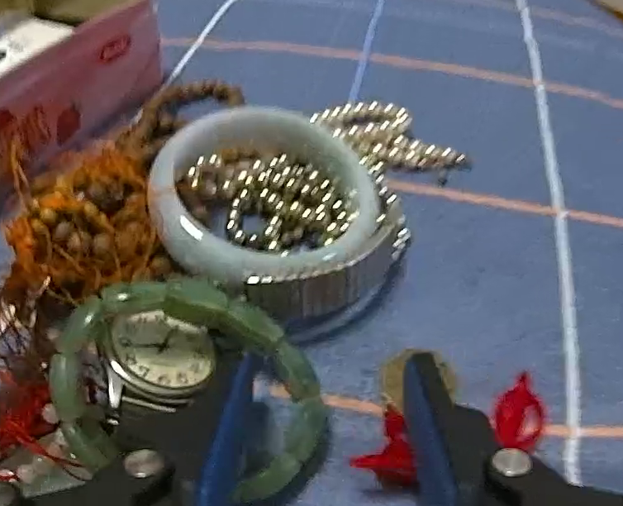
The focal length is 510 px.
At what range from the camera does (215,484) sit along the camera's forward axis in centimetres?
7.9

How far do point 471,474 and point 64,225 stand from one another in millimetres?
119

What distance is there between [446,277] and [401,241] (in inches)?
0.76

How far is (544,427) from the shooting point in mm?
128

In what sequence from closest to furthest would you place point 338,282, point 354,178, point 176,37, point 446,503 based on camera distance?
point 446,503, point 338,282, point 354,178, point 176,37

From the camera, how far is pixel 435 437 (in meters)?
0.09

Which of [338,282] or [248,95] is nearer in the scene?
[338,282]

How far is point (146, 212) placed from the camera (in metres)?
0.15

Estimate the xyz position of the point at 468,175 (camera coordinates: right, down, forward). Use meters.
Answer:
(0.063, -0.031, 0.194)

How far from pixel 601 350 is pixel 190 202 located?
0.480 feet

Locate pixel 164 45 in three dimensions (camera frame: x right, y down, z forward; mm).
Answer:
(-82, -114, 257)

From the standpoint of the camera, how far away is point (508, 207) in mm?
183

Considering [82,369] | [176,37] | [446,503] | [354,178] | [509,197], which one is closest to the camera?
[446,503]

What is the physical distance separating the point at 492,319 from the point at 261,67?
0.17 meters

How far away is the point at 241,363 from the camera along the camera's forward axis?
10.9cm

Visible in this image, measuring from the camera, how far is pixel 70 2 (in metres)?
0.25

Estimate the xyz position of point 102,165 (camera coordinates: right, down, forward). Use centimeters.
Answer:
(-6.9, -2.8, 15.5)

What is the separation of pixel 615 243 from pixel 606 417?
74mm

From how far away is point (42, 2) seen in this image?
0.27 metres

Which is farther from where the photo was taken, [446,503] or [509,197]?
[509,197]

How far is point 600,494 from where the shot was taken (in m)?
0.07

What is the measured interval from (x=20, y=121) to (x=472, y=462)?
193 mm

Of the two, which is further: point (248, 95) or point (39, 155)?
point (248, 95)
